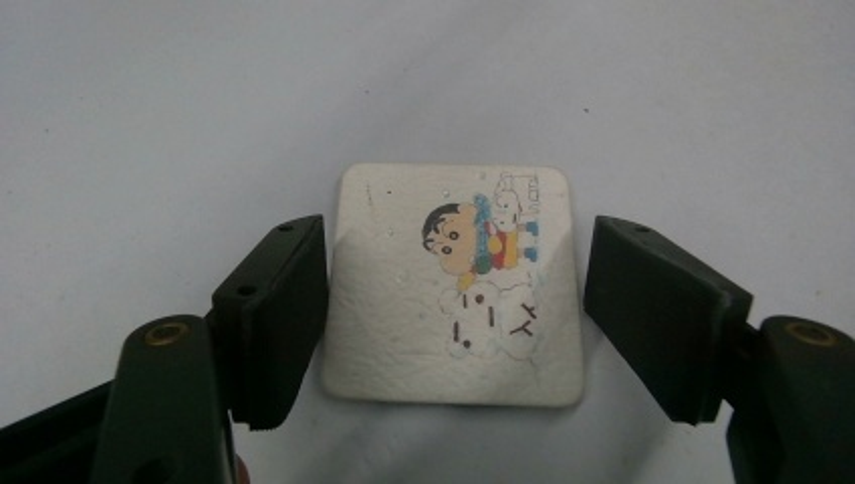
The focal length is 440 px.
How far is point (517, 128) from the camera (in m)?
0.124
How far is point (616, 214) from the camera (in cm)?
11.6
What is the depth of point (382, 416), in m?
0.101
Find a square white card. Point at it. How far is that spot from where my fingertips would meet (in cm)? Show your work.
Where the fingertips would meet: pixel (464, 271), depth ≈ 11.4 cm
Square white card: pixel (452, 321), depth ≈ 10.3 cm
Ahead = object depth - fingertip depth = 10.3 - 11.4 = -1.1 cm
Right of the fingertips ≈ -0.4 cm
Down from the fingertips ≈ 1.1 cm
Straight-line distance = √(ahead² + right² + down²) = √((-1.1)² + (-0.4)² + 1.1²) = 1.6 cm
